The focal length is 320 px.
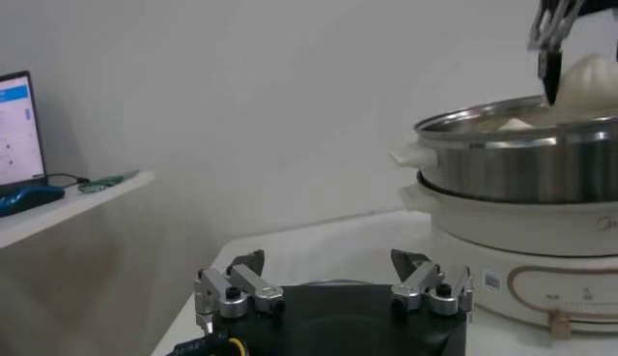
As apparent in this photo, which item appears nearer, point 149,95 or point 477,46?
point 477,46

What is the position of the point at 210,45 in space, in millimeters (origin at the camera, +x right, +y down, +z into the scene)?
(-219, -288, 676)

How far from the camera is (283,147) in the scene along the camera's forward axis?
0.72 metres

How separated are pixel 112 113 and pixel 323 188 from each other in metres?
0.51

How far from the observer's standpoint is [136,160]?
741 millimetres

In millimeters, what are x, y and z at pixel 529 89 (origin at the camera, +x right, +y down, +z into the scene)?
(463, -194, 668)

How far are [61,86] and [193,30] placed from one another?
1.096 feet

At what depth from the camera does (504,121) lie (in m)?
0.51

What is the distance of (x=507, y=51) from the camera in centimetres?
65.3

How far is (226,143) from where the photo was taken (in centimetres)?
72.4

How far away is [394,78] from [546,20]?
0.36 m

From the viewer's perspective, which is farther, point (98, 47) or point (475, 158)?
point (98, 47)

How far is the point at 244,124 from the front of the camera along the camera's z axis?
2.336ft

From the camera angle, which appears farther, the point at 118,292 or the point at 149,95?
the point at 118,292

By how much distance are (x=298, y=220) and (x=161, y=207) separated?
334 mm

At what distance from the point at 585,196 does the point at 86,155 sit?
906mm

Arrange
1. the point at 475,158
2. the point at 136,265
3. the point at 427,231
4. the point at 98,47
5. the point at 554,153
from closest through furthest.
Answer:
the point at 554,153
the point at 475,158
the point at 427,231
the point at 98,47
the point at 136,265

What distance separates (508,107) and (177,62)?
2.135 ft

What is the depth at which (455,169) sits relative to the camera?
1.145 ft

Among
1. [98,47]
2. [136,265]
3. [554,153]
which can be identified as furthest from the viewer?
[136,265]

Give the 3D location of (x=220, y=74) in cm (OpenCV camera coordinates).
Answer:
(-19.9, -23.2, 68.9)

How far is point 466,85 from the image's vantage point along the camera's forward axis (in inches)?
26.49

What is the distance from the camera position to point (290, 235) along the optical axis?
28.35 inches
